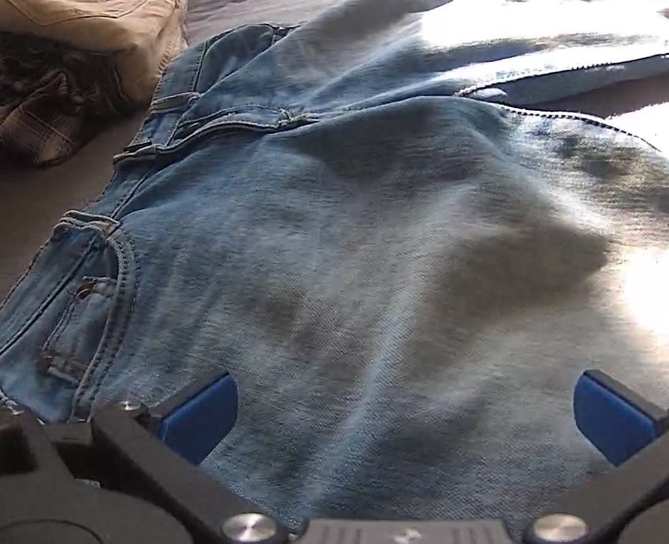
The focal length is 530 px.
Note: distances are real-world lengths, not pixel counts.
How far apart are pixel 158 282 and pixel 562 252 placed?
0.165 m

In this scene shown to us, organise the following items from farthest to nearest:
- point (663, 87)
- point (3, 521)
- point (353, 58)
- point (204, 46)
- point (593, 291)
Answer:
1. point (204, 46)
2. point (353, 58)
3. point (663, 87)
4. point (593, 291)
5. point (3, 521)

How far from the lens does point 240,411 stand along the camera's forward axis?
0.179m

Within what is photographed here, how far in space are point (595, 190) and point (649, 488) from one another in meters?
0.164

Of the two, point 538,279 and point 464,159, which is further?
point 464,159

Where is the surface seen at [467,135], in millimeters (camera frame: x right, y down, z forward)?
(56, -58, 214)

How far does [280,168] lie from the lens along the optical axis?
24.6 cm

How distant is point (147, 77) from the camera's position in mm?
373

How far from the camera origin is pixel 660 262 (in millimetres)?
171

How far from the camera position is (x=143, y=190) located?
268 millimetres

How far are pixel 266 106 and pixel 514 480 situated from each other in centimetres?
24.4

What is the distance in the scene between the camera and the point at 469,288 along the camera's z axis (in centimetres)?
18.2

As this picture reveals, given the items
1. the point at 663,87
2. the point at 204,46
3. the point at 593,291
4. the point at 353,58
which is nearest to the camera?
the point at 593,291

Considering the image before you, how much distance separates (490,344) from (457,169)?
7.9cm

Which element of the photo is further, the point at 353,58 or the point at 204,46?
the point at 204,46

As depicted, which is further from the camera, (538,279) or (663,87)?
(663,87)

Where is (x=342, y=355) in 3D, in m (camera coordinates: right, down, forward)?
(0.002, 0.029, 0.181)

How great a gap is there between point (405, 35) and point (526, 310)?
8.88 inches

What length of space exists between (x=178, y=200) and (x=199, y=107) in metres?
0.096

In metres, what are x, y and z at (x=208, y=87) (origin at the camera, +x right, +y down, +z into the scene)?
(-0.094, -0.131, 0.356)

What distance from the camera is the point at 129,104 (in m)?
0.380

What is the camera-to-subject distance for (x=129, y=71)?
36.4 cm

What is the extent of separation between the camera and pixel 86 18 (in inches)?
13.39
